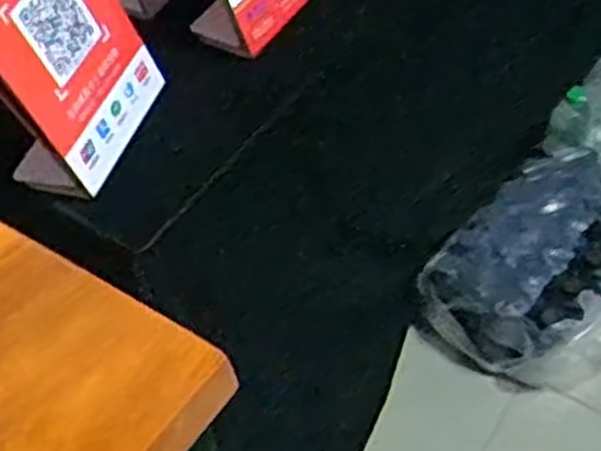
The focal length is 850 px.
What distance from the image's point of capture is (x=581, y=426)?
1.19m

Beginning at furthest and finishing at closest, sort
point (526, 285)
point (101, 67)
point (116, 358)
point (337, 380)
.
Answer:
point (337, 380) → point (526, 285) → point (101, 67) → point (116, 358)

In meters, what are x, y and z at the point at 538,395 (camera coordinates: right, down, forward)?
(0.342, 0.245, 1.206)

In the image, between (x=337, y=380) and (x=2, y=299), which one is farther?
(x=337, y=380)

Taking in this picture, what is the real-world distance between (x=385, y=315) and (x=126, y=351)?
2.850ft

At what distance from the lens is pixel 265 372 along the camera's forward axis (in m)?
1.36

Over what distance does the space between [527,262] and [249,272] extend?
1.437 ft

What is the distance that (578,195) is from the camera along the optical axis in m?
1.27

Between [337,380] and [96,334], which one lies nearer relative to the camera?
[96,334]

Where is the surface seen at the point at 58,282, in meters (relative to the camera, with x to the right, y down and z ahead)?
(-0.141, 0.034, 0.505)

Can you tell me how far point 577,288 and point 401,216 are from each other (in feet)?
0.89

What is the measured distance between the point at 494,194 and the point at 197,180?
0.44 m

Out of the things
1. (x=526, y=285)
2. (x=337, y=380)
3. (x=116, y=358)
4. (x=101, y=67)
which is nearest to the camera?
(x=116, y=358)

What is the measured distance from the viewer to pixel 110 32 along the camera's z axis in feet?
1.81

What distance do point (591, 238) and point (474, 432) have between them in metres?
0.33

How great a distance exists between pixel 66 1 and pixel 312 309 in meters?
0.88

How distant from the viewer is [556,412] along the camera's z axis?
119.9 cm

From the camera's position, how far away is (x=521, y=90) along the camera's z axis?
1.27m

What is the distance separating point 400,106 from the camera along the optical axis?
1.20m

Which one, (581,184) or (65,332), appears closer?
(65,332)

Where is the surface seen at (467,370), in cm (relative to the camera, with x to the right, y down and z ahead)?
(24.8, 21.5, 124.5)

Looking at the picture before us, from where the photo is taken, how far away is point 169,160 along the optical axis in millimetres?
1253

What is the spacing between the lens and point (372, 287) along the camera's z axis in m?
1.29
